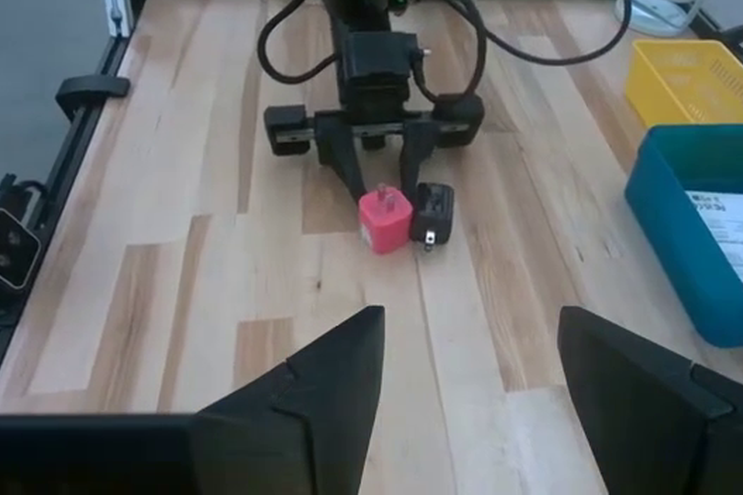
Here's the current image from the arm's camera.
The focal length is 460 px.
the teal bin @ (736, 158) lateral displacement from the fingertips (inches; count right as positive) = 11.1
